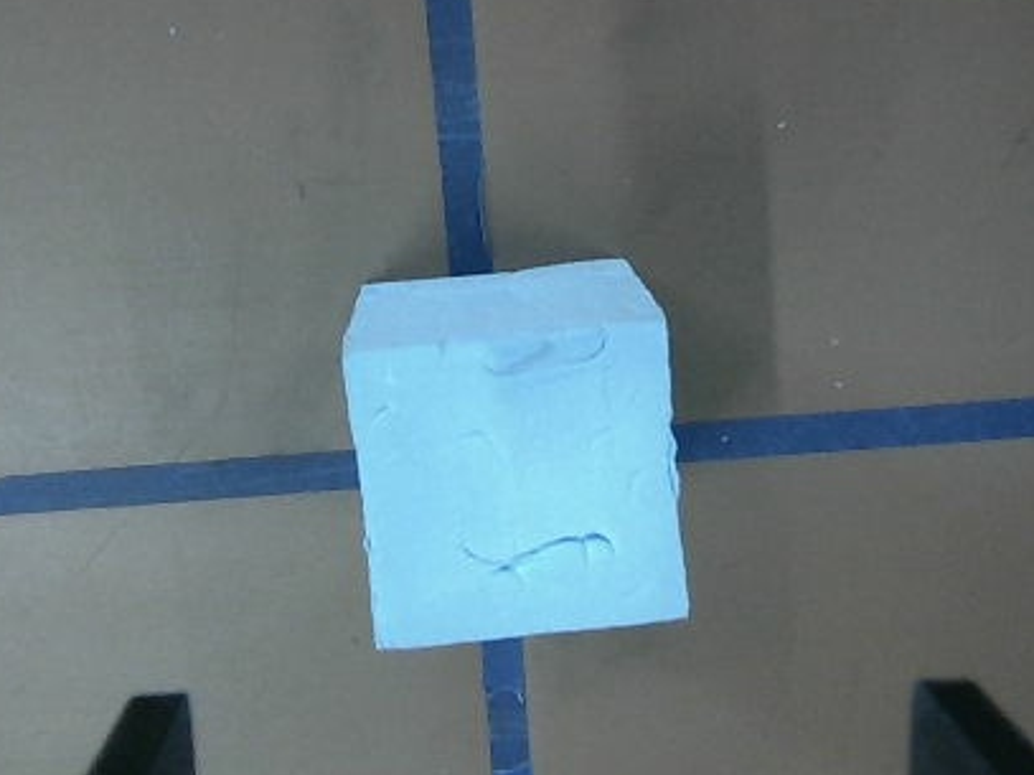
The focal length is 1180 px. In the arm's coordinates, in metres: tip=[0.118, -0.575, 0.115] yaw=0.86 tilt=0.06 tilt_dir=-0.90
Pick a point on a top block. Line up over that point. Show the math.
Top block: at (506, 395)
Going straight down, the gripper lands at: (525, 544)
Offset right in the image ≈ -0.003 m
Offset up in the image ≈ 0.029 m
Image right, in the arm's axes = (cos(yaw), sin(yaw)) = (cos(0.86), sin(0.86)) = (0.652, 0.758)
Image up, in the arm's axes = (-sin(yaw), cos(yaw)) = (-0.758, 0.652)
Move = offset right × image right + offset up × image up = -0.003 × (0.652, 0.758) + 0.029 × (-0.758, 0.652) = (-0.024, 0.017) m
Target = tip + move = (0.118, -0.575) + (-0.024, 0.017) = (0.094, -0.558) m
Length of the move = √((-0.024)² + 0.017²) = 0.029 m
Lined up already (within 0.02 m)? 0.029 ≥ 0.02, so no
